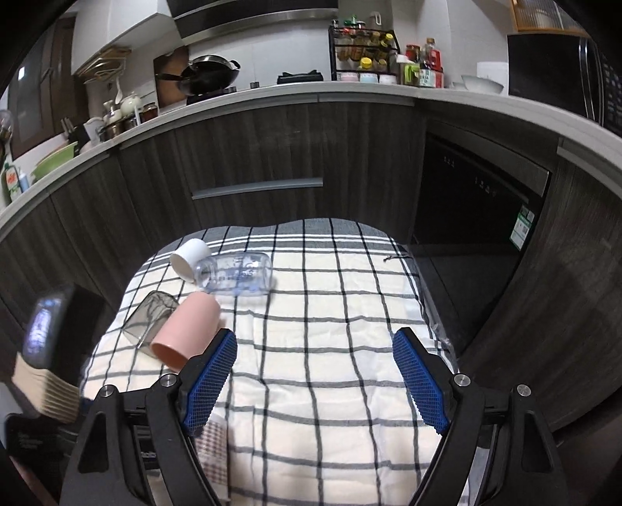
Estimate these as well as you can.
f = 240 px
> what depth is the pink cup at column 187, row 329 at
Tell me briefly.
25.6 centimetres or so.
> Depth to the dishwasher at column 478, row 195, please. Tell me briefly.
Approximately 48.3 centimetres.
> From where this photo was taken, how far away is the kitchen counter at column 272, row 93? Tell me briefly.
Around 66.8 centimetres.
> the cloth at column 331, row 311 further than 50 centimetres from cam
No
